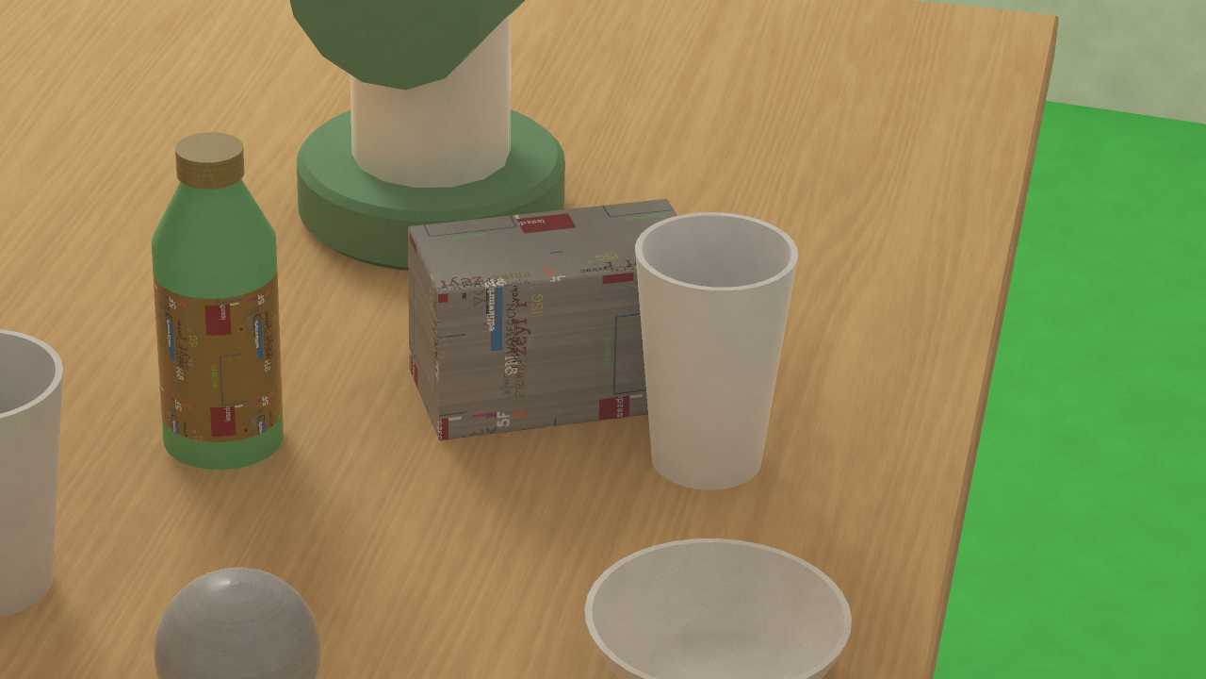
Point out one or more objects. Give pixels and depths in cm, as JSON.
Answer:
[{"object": "box", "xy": [529, 318], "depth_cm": 137.9}]

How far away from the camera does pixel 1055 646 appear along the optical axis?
9.072 ft

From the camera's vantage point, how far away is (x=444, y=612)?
1282 mm

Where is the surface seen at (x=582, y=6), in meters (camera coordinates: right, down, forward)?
(-0.012, -0.204, 1.833)

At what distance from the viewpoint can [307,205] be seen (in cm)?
156.0

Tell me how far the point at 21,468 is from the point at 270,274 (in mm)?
165

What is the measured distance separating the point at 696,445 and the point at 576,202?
289mm

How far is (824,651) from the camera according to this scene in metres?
1.23

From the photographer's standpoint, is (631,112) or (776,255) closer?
(776,255)

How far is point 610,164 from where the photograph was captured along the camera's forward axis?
64.95 inches

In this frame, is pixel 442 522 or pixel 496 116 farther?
pixel 496 116

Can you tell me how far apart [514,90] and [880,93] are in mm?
212

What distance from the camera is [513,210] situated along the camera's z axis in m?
1.54

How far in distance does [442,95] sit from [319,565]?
1.013ft

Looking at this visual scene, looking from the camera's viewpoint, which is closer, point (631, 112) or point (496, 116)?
point (496, 116)

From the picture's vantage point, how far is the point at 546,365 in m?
1.40

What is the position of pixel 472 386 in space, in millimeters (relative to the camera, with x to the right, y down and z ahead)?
(-61, 22, 1389)

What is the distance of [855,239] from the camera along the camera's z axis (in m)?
1.58
